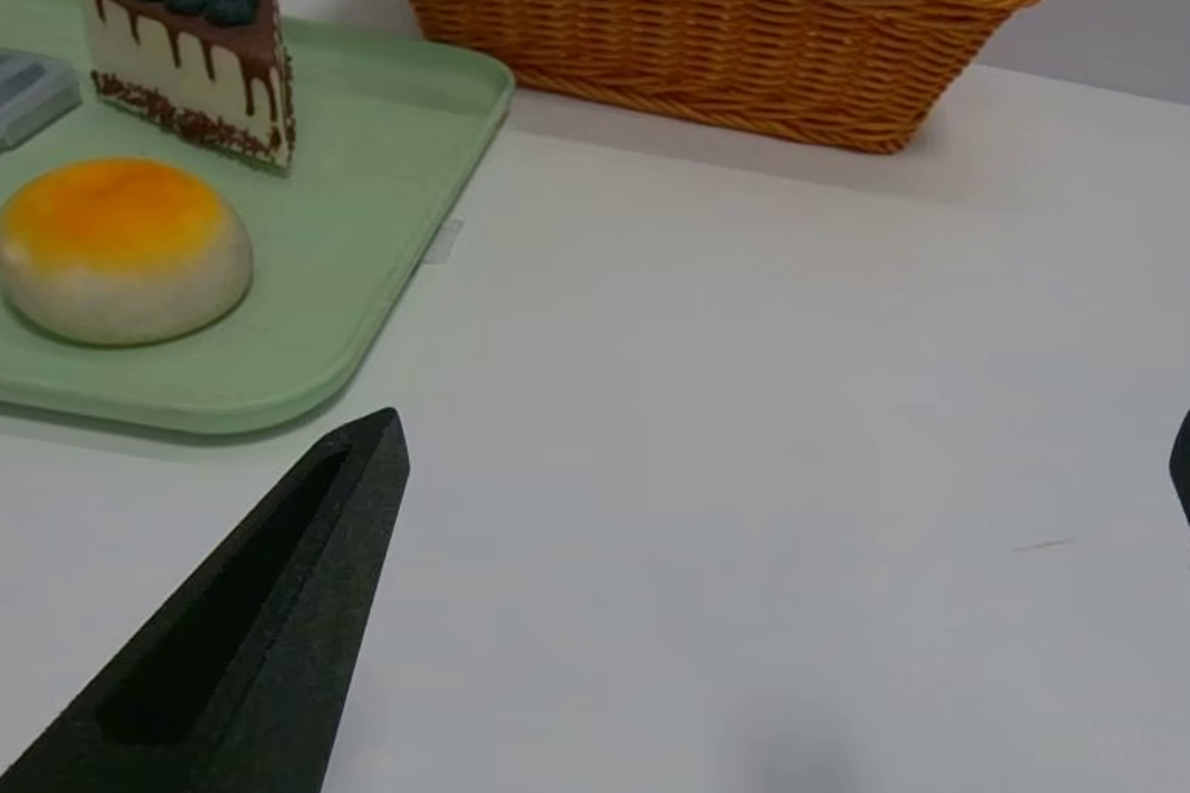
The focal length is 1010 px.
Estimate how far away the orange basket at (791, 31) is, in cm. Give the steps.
True size ≈ 23.9 cm
Edges: (428, 37), (988, 37)
Apparent size = 988 - 428 = 560 px
Depth = focal length × true size / apparent size = 1010 × 23.9 / 560 = 43.1 cm
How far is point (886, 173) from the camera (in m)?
0.439
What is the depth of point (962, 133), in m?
0.485
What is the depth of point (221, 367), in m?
0.276
